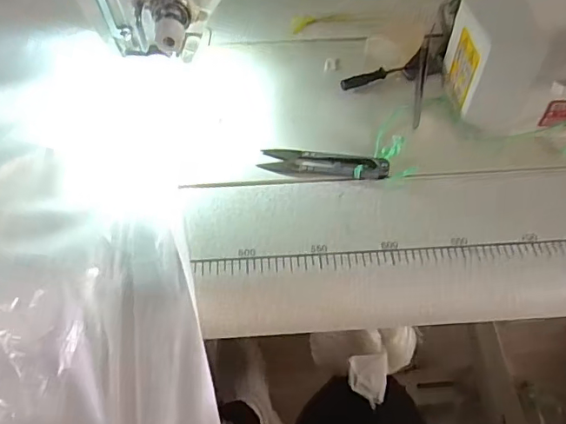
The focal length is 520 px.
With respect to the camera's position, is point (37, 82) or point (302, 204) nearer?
point (302, 204)

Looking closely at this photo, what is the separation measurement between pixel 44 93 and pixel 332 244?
0.267 metres

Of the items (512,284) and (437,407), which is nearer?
(512,284)

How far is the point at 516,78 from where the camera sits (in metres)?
0.382

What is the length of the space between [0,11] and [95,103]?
0.143 m

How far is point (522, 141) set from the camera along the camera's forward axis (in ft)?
1.344

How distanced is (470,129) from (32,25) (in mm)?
392

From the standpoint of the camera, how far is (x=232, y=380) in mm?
814

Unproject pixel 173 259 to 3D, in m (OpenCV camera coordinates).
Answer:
(-0.073, 0.032, 0.347)

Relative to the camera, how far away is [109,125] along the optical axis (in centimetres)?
41.8

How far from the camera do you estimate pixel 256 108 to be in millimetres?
445

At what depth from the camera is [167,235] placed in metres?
0.358

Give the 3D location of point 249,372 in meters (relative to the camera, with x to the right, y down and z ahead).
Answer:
(-0.054, 0.257, 0.830)

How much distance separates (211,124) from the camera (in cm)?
42.9

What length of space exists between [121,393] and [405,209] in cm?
22.8

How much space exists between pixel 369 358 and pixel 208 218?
0.771 ft

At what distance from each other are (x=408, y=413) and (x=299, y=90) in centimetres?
35.1

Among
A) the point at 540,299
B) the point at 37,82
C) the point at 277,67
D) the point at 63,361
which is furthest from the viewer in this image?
the point at 277,67

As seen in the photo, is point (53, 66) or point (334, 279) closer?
point (334, 279)

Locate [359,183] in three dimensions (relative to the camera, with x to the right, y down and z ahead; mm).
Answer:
(58, -21, 393)

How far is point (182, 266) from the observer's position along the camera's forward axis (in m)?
0.344

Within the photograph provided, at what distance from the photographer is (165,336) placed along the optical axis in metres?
0.322

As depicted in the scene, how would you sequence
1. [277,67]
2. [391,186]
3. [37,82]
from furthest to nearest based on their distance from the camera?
[277,67] > [37,82] > [391,186]
